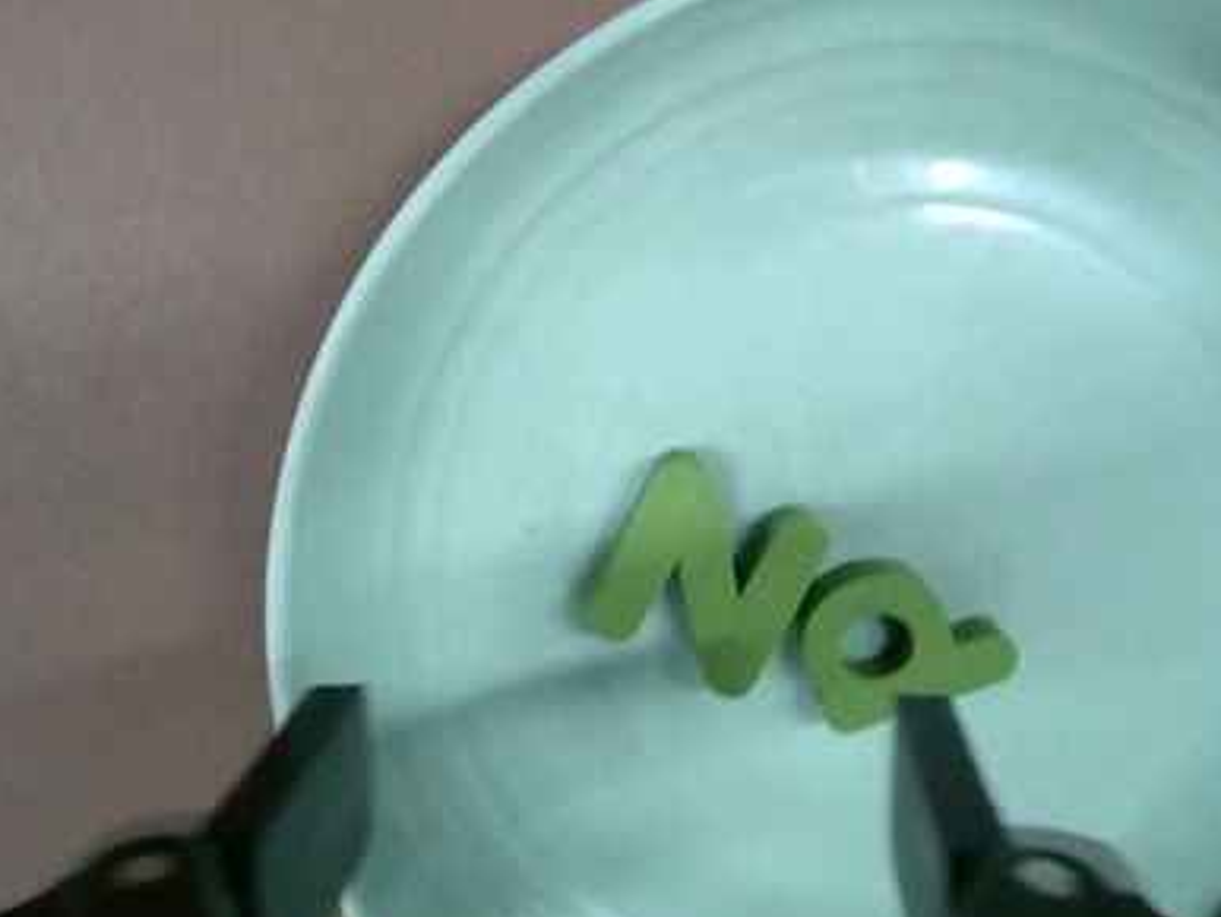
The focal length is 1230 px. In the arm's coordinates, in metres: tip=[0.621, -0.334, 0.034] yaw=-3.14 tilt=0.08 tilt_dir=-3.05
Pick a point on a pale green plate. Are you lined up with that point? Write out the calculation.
Pale green plate: pixel (1029, 254)
Going straight down, the gripper lands at: (625, 680)
Offset right in the image: about 0.066 m
Offset up in the image: about 0.068 m
Image right, in the arm's axes = (cos(yaw), sin(yaw)) = (cos(-3.14), sin(-3.14)) = (-1.000, -0.002)
Image up, in the arm's axes = (-sin(yaw), cos(yaw)) = (0.002, -1.000)
Move = offset right * image right + offset up * image up = 0.066 * (-1.000, -0.002) + 0.068 * (0.002, -1.000) = (-0.066, -0.068) m
Goal = tip + move = (0.621, -0.334) + (-0.066, -0.068) = (0.555, -0.402) m
Distance to move = sqrt((-0.066)^2 + (-0.068)^2) = 0.095 m
Lined up (within 0.02 m)? 0.095 >= 0.02, so no
